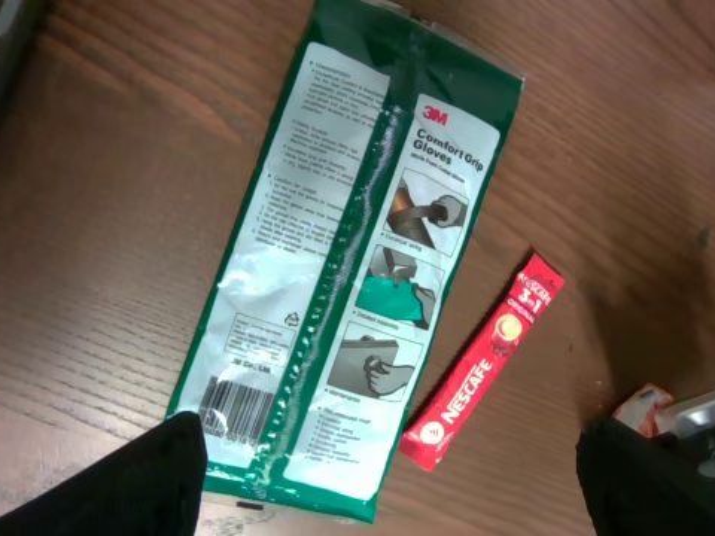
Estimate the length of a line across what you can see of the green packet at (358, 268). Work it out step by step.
Actual size ~ 13.1 cm
Edge pixels: (236, 225), (446, 299)
Apparent size = sqrt((446 - 236)**2 + (299 - 225)**2) = 223 px
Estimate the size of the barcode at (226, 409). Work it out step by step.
Actual size ~ 3.5 cm
Edge pixels: (202, 402), (263, 420)
Apparent size = sqrt((263 - 202)**2 + (420 - 402)**2) = 64 px
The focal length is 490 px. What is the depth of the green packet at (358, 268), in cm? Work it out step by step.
Distance from the camera = focal length * actual size / apparent size = 490 * 13.1 / 223 = 28.8 cm
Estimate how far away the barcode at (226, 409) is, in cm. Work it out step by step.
Distance from the camera = focal length * actual size / apparent size = 490 * 3.5 / 64 = 26.8 cm
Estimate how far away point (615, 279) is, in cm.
35.2
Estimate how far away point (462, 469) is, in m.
0.327
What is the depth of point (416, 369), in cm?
29.6
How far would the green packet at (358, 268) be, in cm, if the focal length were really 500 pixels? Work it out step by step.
Distance from the camera = focal length * actual size / apparent size = 500 * 13.1 / 223 = 29.4 cm
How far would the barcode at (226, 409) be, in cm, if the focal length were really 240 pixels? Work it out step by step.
Distance from the camera = focal length * actual size / apparent size = 240 * 3.5 / 64 = 13.1 cm
